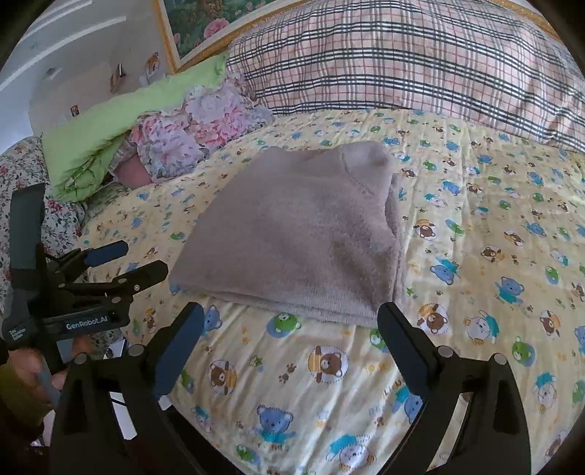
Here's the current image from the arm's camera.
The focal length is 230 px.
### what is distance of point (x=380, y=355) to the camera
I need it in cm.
14.4 centimeters

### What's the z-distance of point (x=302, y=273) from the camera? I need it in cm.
17.2 centimeters

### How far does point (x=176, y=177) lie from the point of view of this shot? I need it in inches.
21.7 inches

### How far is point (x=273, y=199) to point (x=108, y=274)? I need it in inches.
14.1 inches

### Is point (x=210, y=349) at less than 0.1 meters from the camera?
No

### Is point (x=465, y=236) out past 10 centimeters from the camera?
Yes

